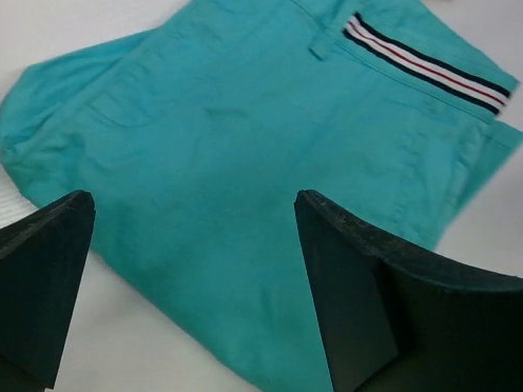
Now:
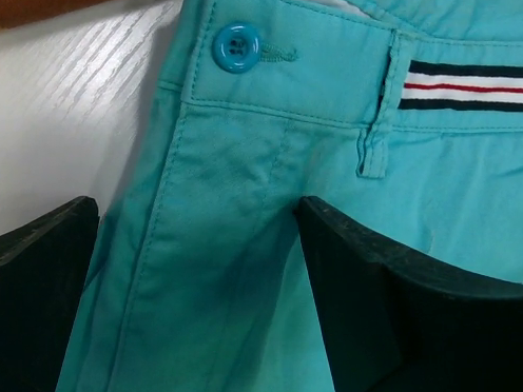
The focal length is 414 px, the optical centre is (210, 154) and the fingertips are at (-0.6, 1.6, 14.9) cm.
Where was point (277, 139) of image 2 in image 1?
[276, 3]
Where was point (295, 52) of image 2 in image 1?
out of view
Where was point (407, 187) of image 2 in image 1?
[333, 75]
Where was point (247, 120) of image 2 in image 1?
out of view
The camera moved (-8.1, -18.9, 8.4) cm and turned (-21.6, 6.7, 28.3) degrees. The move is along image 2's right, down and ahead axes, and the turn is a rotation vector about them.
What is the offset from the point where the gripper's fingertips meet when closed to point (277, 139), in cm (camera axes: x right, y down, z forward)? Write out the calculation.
Same point in image 1: (276, 3)
Lens distortion: small
Without the rotation = (276, 3) rotated by (21.6, -6.7, -28.3) degrees = (94, -212)
Parallax in y = -212 - 139 = -351 px
Pixels from centre = -212 - 154 = -366 px
Depth = (focal length * move down - pixels from centre * move ahead) / parallax = (414 * (-18.9) - (-366) * 8.4) / (-351) = (-7824.6 - (-3074.4)) / (-351) = -4750.2 / (-351) = 13.5 cm
Right of the camera = (x - centre x) * depth / focal length = (277 - 210) * 13.5 / 414 = 2.2 cm
Down from the camera = (y - centre y) * depth / focal length = (139 - 154) * 13.5 / 414 = -0.5 cm
Offset = (right, down, depth) - fingertips = (2.2, -0.5, 13.5) - (-0.6, 1.6, 14.9) = (2.8, -2.1, -1.4) cm
Between the fingers? no
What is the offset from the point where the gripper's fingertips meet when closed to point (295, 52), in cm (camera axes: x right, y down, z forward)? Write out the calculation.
Same point in image 1: out of view, so can't triangulate
Estimated depth ~ 13.3 cm
Right of the camera = (x - centre x) * depth / focal length = (295 - 210) * 13.3 / 414 = 2.7 cm
Down from the camera = (y - centre y) * depth / focal length = (52 - 154) * 13.3 / 414 = -3.3 cm
Offset = (right, down, depth) - fingertips = (2.7, -3.3, 13.3) - (-0.6, 1.6, 14.9) = (3.3, -4.9, -1.6) cm
Between the fingers? no
